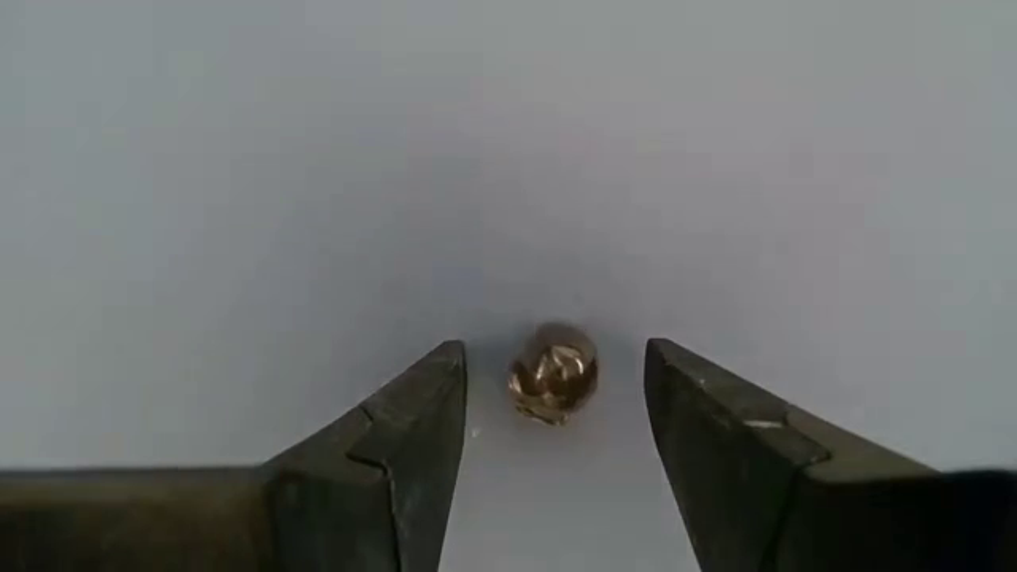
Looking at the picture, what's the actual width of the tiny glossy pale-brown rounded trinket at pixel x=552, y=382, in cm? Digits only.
1.6
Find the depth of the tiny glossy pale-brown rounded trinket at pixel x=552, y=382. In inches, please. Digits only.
4.0
